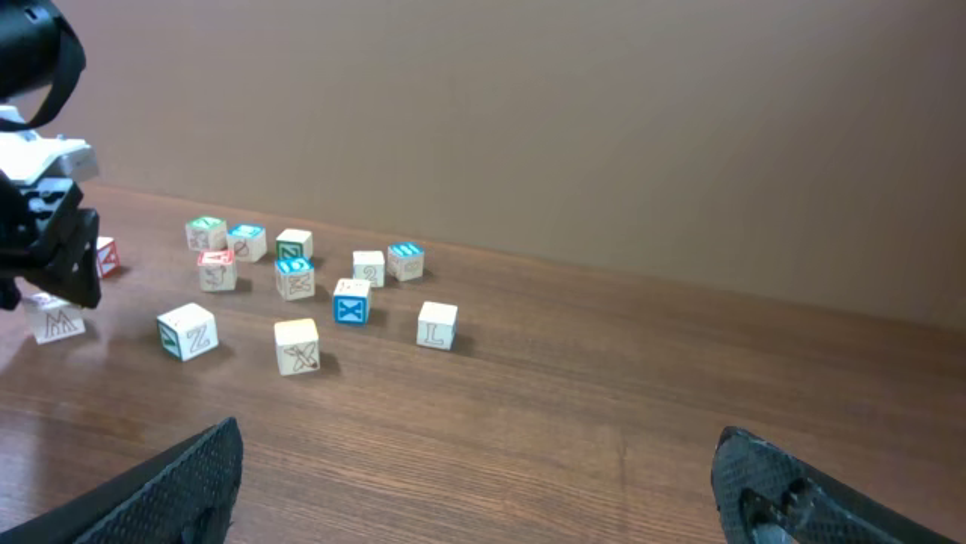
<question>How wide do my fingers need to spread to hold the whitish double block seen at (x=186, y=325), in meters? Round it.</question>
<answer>0.04 meters.</answer>
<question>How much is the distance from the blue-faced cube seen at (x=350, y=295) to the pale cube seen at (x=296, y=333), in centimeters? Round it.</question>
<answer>7 centimeters.</answer>
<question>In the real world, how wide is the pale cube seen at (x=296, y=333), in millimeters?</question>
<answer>30 millimeters.</answer>
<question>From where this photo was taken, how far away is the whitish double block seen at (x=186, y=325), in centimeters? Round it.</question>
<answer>37 centimeters.</answer>
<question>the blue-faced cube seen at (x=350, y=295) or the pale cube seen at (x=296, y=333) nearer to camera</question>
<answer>The pale cube.</answer>
